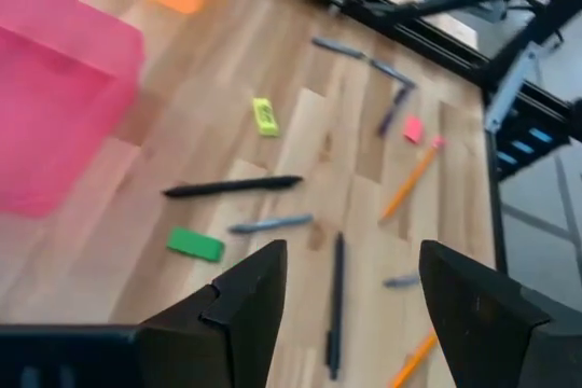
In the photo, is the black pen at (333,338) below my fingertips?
yes
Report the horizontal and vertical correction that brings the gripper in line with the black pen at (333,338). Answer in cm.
left by 0.5 centimeters, down by 18.6 centimeters
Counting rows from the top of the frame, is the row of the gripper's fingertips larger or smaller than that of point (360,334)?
smaller
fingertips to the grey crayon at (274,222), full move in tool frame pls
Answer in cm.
left by 6.6 centimeters, down by 9.2 centimeters, forward by 23.2 centimeters
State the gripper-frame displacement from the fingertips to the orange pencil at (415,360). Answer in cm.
right by 7.9 centimeters, down by 22.4 centimeters, forward by 18.2 centimeters
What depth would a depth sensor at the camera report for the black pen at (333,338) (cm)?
33.3 centimeters
